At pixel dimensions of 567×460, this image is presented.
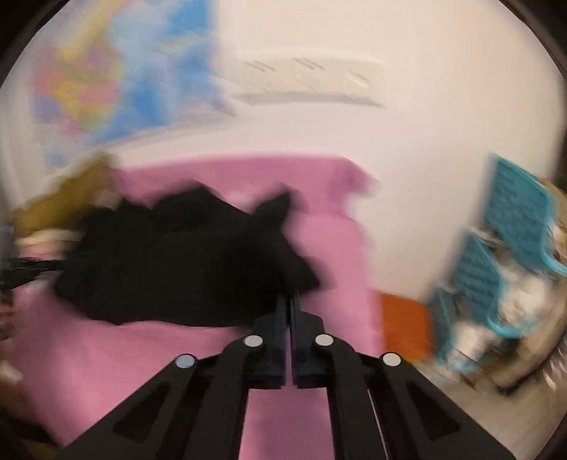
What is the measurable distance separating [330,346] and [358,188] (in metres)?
0.393

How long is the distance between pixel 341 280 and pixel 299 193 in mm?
223

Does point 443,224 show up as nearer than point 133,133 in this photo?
No

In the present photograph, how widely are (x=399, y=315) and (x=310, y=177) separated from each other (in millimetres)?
512

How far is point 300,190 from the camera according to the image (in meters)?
0.420

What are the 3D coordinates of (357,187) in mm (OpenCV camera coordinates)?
(148, -116, 408)

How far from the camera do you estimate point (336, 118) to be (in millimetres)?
339

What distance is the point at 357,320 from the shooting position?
0.216 meters

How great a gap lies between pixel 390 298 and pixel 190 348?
0.639m

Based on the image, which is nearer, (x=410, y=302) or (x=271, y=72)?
(x=271, y=72)

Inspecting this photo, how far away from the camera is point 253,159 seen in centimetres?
40.3

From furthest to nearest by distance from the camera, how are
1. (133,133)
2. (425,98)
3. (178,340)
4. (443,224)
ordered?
(443,224) > (133,133) > (425,98) > (178,340)

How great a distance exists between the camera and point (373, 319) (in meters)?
0.216

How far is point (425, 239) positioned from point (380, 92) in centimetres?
38.4

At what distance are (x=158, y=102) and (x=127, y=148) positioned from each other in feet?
0.509

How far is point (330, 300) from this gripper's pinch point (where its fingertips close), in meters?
0.123

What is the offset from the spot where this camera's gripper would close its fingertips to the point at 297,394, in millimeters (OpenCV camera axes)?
(12, 98, 33)

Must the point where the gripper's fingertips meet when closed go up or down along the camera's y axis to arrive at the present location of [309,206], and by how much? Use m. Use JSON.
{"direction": "up", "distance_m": 0.113}

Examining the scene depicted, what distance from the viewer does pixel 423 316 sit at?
0.587 meters

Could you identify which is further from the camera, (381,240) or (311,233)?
(381,240)

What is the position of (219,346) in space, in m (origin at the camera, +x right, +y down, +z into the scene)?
(-0.062, 0.099, 0.187)

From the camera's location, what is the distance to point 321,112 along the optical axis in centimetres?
33.6

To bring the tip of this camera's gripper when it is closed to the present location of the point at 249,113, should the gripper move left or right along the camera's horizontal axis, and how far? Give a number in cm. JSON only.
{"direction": "left", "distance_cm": 6.4}

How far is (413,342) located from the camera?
1.758ft

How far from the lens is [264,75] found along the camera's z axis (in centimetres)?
29.6

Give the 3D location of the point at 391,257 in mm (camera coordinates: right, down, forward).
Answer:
(294, 34, 543)

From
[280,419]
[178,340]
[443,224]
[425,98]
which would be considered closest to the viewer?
[280,419]
